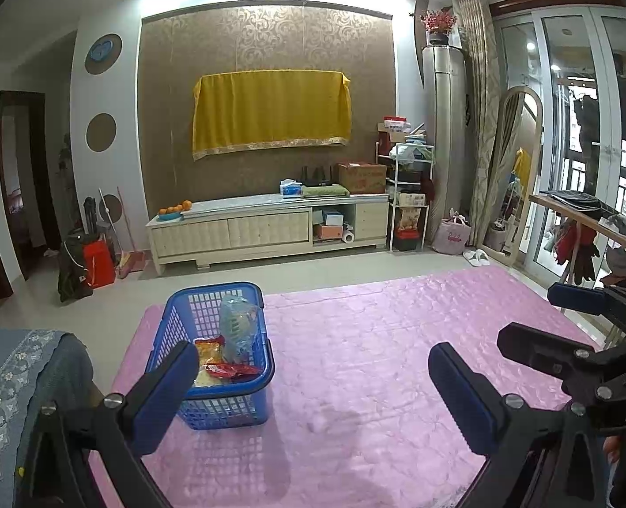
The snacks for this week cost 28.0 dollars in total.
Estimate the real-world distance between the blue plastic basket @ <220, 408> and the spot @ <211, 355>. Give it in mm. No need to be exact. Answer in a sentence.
That's roughly 180 millimeters.
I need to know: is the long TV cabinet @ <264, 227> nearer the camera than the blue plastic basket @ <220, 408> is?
nope
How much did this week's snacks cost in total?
They cost 28.0 dollars in total.
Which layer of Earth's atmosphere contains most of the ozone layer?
The stratosphere contains most of the ozone layer.
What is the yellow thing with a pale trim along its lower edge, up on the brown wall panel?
It is a yellow cloth draped like a cover.
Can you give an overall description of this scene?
This is a living room with a long, light-coloured cabinet against a patterned brown wall panel and glass doors on the right. In the foreground, a blue container holding some packets sits on a quilted pink cover, with black gripper parts at both sides.
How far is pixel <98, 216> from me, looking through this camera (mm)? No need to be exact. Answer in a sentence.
The depth is 1617 millimeters.
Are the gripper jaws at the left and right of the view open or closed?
The gripper jaws are open.
